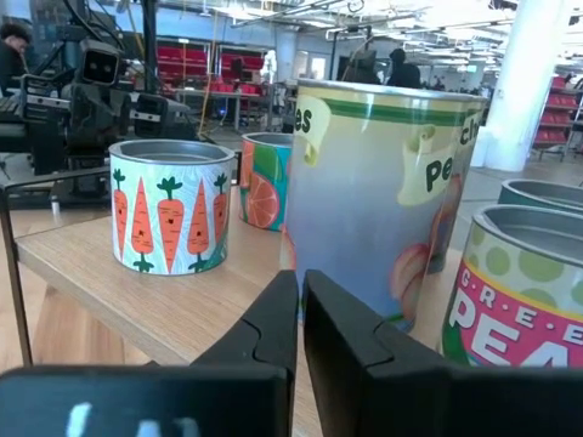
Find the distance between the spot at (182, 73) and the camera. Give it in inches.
173.8 inches

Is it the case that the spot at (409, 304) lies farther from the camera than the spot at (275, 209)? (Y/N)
N

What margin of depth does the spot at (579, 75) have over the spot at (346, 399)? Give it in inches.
173.9 inches

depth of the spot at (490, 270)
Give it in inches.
5.3 inches

